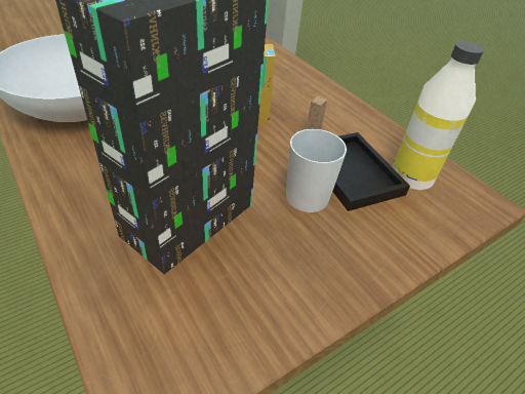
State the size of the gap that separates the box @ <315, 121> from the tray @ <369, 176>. 33 millimeters
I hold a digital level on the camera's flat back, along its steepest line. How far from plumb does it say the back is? 44 deg
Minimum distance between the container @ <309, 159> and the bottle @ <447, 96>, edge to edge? 102 millimeters
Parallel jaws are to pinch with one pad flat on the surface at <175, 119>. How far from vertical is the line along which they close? 90 deg
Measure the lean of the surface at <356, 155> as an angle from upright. 90 deg
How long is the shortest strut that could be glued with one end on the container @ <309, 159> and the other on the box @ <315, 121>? 109 millimeters
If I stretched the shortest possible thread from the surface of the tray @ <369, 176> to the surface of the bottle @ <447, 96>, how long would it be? 6 millimeters
